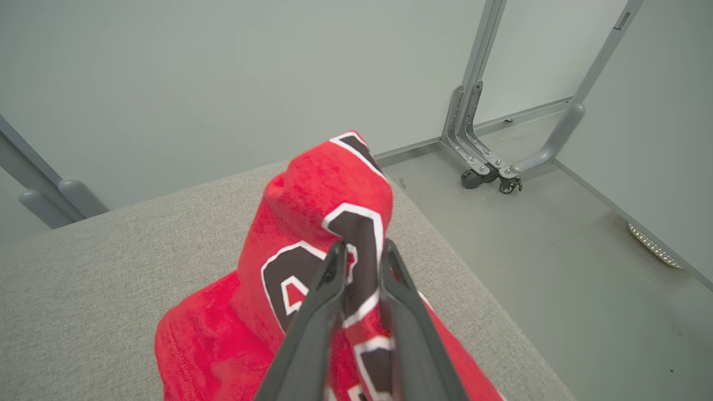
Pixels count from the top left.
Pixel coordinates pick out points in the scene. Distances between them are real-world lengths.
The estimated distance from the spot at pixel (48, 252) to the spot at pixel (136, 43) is 0.358 metres.
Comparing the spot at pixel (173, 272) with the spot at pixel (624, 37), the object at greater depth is the spot at pixel (624, 37).
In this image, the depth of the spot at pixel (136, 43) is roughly 0.418 metres.
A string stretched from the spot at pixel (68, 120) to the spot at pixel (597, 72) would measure 1.105 metres.
